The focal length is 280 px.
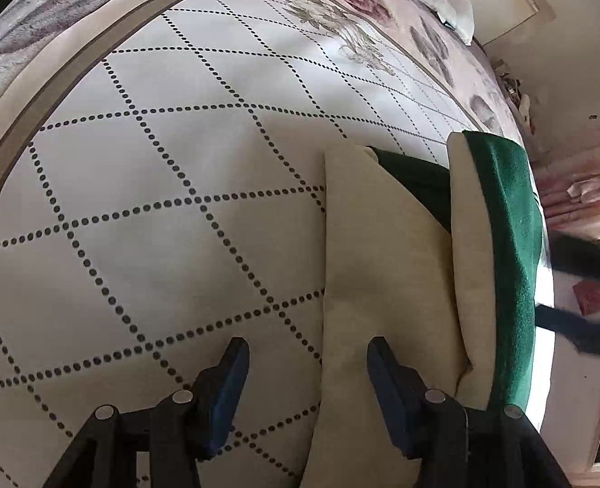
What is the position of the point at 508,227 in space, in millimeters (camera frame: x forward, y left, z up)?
(115, -109, 11)

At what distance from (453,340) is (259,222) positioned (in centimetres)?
12.0

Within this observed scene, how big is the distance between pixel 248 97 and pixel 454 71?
55.1 centimetres

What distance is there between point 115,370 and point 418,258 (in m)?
0.158

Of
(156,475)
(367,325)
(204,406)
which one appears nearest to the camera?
(156,475)

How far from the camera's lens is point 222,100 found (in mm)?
150

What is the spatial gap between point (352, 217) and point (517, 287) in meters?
0.099

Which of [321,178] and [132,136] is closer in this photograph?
[132,136]

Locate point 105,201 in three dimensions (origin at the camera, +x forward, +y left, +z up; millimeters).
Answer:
(107, 92, 22)

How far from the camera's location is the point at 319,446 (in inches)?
4.66

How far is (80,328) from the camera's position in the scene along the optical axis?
0.089 metres

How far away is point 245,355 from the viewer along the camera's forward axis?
108 millimetres

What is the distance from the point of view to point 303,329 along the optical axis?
0.468ft

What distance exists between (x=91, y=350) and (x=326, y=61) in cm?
27.2

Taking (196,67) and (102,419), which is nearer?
(102,419)

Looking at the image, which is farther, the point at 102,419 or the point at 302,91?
the point at 302,91

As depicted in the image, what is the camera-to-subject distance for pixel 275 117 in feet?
0.546

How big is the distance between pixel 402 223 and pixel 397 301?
0.043 meters

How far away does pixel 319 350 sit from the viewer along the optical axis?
14.5 cm

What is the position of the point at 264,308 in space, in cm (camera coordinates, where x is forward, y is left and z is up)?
(13.5, 1.8, -3.2)

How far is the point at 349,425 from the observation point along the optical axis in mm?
117

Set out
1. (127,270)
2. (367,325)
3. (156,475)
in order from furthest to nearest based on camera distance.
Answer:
(367,325)
(127,270)
(156,475)

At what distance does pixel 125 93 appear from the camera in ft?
0.394
